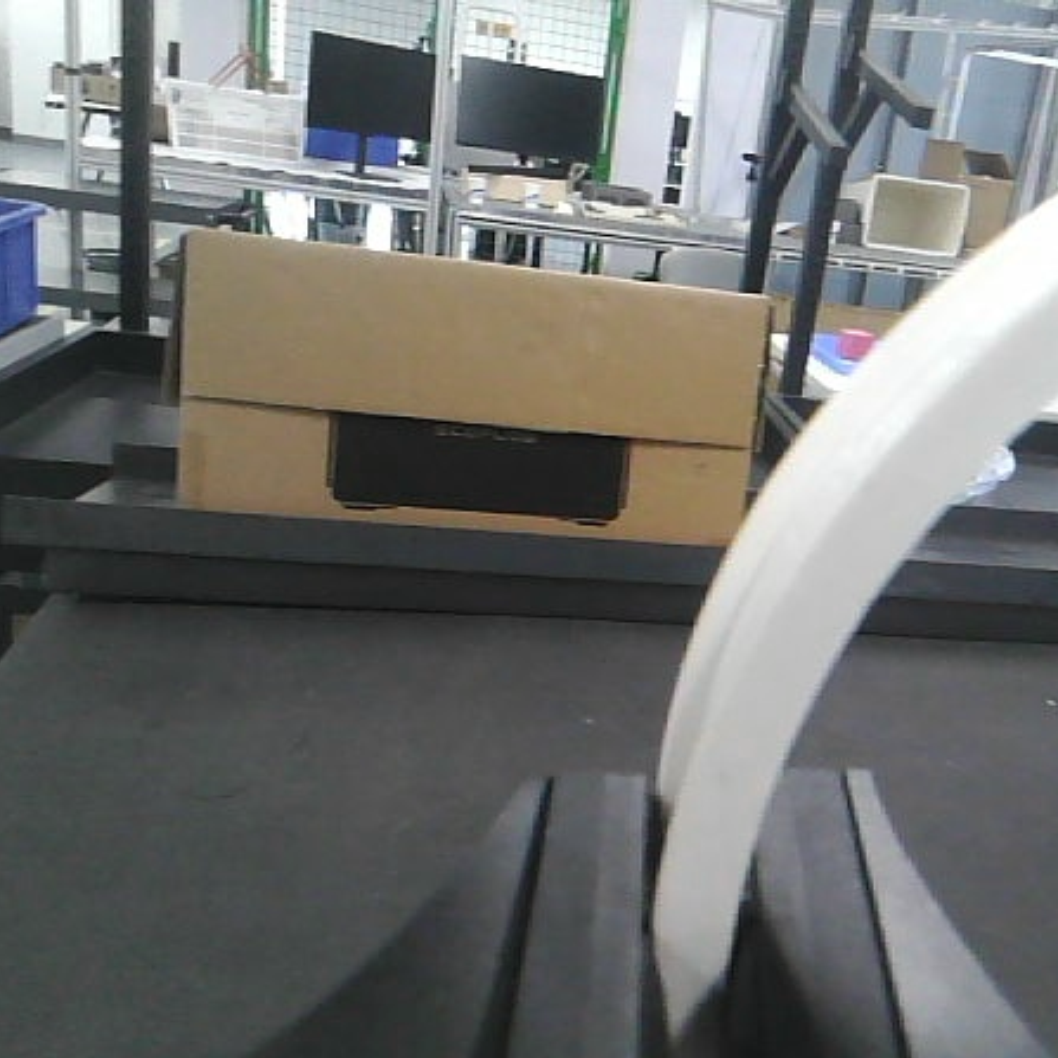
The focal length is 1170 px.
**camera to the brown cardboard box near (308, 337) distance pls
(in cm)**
89.4 cm

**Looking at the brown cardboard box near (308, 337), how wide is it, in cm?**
21.2 cm

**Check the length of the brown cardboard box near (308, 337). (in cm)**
44.8 cm

